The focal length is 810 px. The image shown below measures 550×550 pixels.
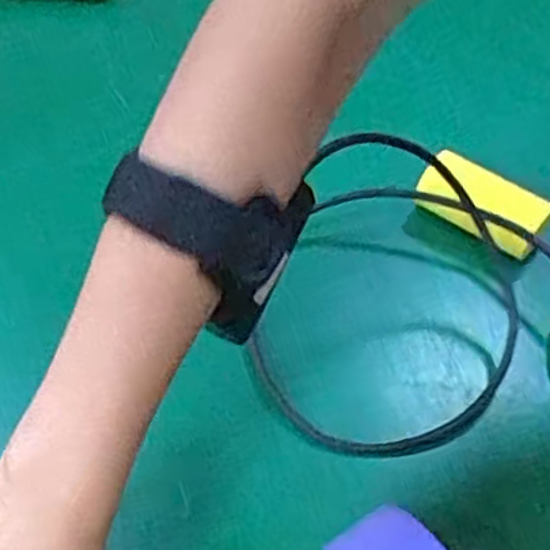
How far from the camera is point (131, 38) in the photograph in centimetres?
70.1

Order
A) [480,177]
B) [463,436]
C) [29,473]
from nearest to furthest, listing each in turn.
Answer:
[29,473] → [463,436] → [480,177]

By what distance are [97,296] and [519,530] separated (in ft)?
0.826

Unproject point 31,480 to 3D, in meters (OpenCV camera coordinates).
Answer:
(-0.088, 0.074, 0.282)

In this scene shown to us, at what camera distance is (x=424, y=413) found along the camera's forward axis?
440 mm

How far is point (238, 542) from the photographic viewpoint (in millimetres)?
403

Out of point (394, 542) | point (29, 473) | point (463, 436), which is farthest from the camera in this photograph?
point (463, 436)

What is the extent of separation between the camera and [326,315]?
19.27 inches

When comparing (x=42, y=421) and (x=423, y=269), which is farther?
(x=423, y=269)

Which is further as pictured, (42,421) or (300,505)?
(300,505)

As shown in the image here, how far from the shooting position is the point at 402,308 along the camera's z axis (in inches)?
19.30

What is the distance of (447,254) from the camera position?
19.90 inches

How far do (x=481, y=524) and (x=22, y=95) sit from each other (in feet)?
1.719

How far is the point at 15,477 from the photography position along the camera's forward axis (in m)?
0.284

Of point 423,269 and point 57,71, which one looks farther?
point 57,71

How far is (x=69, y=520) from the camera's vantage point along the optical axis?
0.282m

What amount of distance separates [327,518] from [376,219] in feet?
0.620

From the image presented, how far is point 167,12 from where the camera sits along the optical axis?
0.704 metres

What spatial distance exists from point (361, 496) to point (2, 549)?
199 millimetres

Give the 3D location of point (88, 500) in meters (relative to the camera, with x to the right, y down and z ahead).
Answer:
(-0.067, 0.081, 0.283)

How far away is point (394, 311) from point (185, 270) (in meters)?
0.238

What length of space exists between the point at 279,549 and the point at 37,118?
0.483 metres

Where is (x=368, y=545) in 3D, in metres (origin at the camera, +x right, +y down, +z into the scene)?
(0.045, 0.129, 0.389)
